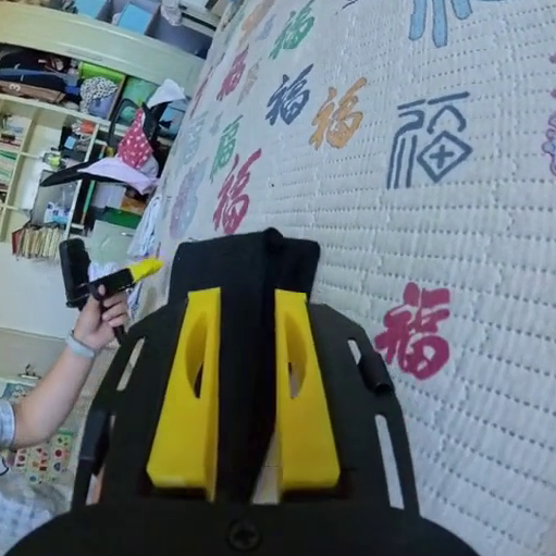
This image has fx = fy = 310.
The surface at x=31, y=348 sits 1.97 metres from the camera.
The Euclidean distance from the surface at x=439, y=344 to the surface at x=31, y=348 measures 2.85 metres.
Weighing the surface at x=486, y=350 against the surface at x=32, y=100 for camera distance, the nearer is the surface at x=486, y=350.
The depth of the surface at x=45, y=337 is 2.22 metres.
